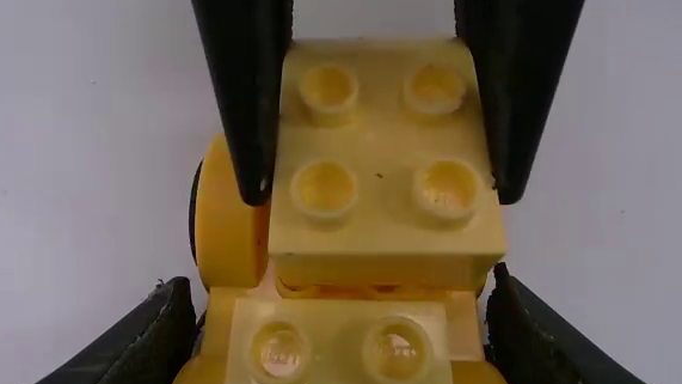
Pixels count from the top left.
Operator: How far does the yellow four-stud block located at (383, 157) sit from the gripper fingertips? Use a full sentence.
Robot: From the fingertips, the distance to the yellow four-stud block located at (383, 157) comes to 1.6in.
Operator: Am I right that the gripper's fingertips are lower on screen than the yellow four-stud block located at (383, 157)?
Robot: Yes.
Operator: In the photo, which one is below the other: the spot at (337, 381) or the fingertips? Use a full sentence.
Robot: In the photo, the spot at (337, 381) is below the fingertips.
